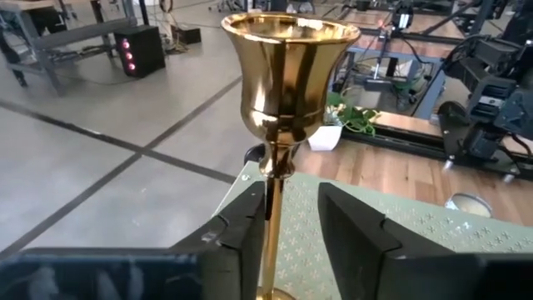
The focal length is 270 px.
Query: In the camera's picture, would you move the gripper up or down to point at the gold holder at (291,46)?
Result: Up.
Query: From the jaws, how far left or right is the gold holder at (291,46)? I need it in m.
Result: 0.004 meters left.
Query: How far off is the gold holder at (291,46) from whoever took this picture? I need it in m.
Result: ~0.074 meters.
